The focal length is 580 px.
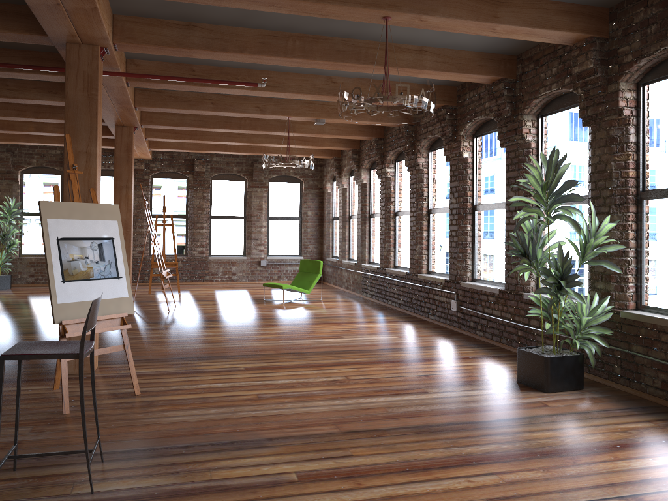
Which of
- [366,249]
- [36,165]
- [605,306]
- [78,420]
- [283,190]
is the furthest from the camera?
[283,190]

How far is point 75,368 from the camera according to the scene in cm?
535

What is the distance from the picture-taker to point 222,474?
319 cm

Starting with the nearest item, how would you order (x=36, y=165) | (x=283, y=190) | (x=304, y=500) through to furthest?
(x=304, y=500), (x=36, y=165), (x=283, y=190)

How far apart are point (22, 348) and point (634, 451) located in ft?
11.9

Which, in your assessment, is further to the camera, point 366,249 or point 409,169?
point 366,249

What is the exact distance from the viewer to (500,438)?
381 cm

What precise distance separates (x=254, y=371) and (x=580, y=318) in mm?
3028

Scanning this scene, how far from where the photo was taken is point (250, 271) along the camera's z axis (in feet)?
49.2

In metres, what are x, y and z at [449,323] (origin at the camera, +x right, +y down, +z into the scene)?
(1.64, 1.42, 8.24)

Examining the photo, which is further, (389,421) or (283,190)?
(283,190)

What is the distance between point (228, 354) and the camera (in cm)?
630

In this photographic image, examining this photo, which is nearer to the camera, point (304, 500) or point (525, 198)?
point (304, 500)

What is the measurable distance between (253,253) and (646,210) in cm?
1113

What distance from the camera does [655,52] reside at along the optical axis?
4693 millimetres

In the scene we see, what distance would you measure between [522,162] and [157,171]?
10.2m

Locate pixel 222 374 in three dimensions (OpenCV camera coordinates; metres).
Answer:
(-1.05, 1.41, 5.44)

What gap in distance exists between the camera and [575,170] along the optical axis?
5970 millimetres

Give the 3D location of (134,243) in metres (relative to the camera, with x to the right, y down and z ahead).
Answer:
(-4.93, 0.49, 14.25)

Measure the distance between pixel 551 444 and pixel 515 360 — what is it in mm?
2521

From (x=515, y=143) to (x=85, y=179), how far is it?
15.2 ft

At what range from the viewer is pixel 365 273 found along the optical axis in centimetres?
1181

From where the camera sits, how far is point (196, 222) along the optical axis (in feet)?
48.0
